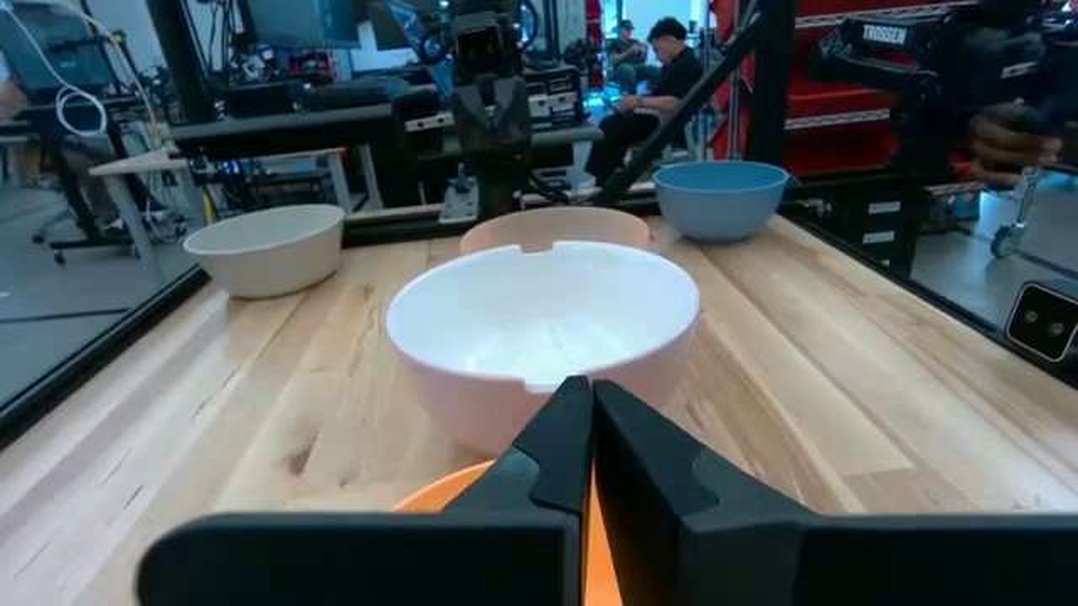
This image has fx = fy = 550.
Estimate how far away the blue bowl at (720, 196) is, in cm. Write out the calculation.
Real size ≈ 12.9 cm
Opposite edges: (659, 202), (779, 202)
Size in pixels = 779 − 659 = 120 px
Distance from the camera = focal length × real size ÷ size in pixels = 550 × 12.9 ÷ 120 = 59.1 cm
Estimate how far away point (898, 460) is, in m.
0.305
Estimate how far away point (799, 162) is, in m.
2.312
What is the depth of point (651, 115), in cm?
339.3
